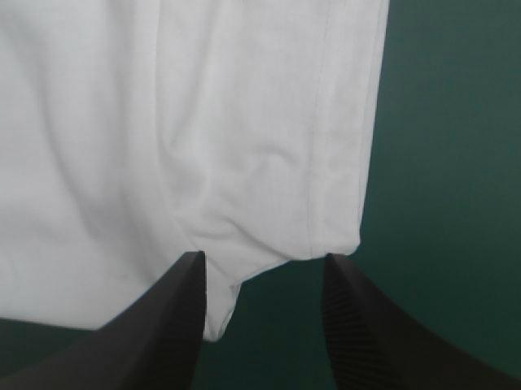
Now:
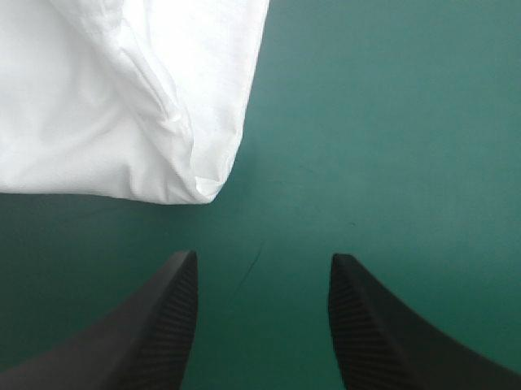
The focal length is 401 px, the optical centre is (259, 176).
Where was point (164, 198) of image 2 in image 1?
hidden
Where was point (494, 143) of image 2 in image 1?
out of view
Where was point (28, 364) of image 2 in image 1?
on the gripper
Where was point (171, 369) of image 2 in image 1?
on the gripper
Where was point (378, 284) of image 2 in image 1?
on the gripper
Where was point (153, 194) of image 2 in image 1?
hidden
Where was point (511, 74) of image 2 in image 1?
out of view
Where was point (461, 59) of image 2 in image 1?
out of view
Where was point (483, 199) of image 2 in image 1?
out of view
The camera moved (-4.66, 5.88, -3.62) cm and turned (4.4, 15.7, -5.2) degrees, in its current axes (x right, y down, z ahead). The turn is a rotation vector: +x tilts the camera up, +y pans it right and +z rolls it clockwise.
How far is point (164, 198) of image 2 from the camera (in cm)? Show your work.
In image 1: hidden, so can't triangulate
Estimated depth ≈ 19.7 cm
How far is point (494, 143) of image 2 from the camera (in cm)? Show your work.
In image 1: out of view, so can't triangulate
Estimated depth ≈ 25.2 cm
